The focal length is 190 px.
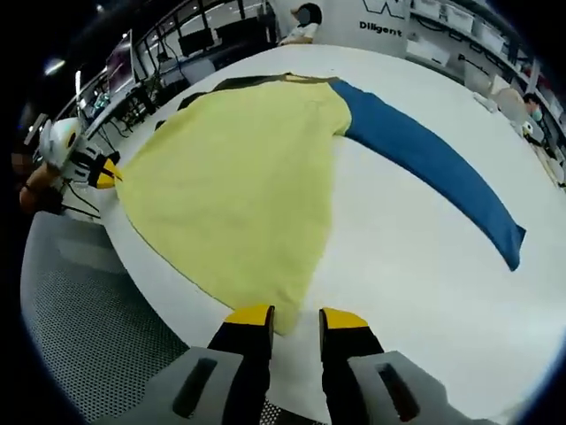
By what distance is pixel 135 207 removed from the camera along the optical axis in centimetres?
19.2

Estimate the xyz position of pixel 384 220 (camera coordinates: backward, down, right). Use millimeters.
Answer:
(-151, -1, 80)

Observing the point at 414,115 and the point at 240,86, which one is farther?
the point at 240,86

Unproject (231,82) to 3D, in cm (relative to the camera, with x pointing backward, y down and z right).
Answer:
(-30.8, -30.2, -13.4)

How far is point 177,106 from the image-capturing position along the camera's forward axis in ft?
1.204

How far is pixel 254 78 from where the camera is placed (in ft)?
1.101

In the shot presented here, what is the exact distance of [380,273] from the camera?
130 millimetres

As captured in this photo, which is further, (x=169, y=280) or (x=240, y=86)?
(x=240, y=86)

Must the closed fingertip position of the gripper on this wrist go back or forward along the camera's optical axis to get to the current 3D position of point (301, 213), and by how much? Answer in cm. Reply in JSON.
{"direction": "forward", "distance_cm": 3.2}

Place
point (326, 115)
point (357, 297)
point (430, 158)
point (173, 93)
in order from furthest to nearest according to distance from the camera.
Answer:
point (173, 93) → point (326, 115) → point (430, 158) → point (357, 297)

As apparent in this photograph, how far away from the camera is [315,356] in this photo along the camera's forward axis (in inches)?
4.16

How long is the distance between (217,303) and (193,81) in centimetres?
254.6

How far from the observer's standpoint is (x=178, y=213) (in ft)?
0.578

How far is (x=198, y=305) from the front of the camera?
0.427 ft

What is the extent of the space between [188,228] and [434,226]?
0.787 feet

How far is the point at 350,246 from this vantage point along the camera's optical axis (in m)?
0.143

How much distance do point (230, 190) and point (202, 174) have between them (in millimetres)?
54

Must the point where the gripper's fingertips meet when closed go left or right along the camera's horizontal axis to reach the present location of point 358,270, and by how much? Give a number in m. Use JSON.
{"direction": "right", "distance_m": 0.039}

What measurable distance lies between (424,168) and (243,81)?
394 mm

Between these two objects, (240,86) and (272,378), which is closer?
(272,378)

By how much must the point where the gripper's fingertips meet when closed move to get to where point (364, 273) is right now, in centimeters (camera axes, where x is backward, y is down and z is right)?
(-0.4, -1.6, 4.4)

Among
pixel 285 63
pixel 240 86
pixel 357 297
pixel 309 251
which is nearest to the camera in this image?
pixel 357 297

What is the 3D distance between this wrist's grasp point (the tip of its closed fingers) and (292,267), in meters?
0.026

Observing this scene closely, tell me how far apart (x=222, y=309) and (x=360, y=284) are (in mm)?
108

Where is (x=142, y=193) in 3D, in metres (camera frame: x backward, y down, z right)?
(-0.202, -0.040, -0.214)

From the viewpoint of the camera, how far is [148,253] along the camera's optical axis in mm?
158

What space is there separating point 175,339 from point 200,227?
109 mm
